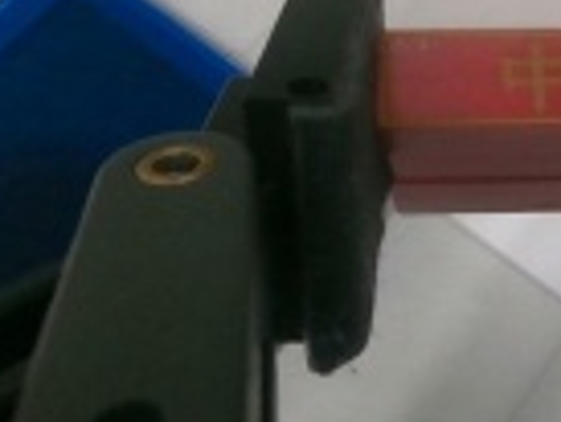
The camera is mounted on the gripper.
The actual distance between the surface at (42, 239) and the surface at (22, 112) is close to three centimetres.
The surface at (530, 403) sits seventeen centimetres from the camera.
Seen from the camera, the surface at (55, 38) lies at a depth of nineteen centimetres.
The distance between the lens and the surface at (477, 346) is seventeen centimetres.
